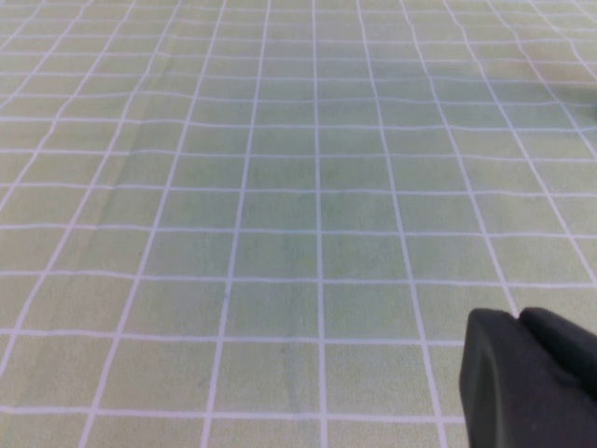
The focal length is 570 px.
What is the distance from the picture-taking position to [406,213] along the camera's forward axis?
1.108 feet

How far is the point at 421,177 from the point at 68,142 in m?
0.25

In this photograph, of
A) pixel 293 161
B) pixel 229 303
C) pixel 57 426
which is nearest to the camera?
pixel 57 426

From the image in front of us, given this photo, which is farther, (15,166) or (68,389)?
(15,166)

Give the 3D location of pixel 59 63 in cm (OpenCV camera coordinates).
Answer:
(-21.7, -15.0, 51.4)

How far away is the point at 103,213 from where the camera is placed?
0.36 m

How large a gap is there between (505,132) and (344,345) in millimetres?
216

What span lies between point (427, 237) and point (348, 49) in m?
0.25

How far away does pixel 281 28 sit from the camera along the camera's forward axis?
54.9 cm

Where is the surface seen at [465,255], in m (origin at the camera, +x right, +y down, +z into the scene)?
(0.089, 0.014, 0.307)

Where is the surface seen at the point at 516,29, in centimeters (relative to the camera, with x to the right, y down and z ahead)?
(19.6, -18.2, 52.1)

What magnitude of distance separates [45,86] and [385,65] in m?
0.29

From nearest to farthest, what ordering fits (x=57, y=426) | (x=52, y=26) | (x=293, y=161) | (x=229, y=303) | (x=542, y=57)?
(x=57, y=426) → (x=229, y=303) → (x=293, y=161) → (x=542, y=57) → (x=52, y=26)

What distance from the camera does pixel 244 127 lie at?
42.1 centimetres

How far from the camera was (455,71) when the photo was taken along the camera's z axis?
468 mm

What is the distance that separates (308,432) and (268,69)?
1.106 ft

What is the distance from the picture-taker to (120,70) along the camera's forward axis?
498 mm

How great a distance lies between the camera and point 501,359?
9.2 centimetres

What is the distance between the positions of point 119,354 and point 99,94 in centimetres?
27.0

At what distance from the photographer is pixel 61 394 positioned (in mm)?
260

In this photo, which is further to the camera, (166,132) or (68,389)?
(166,132)

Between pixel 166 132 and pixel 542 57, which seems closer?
pixel 166 132

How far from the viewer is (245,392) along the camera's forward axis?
0.25 metres
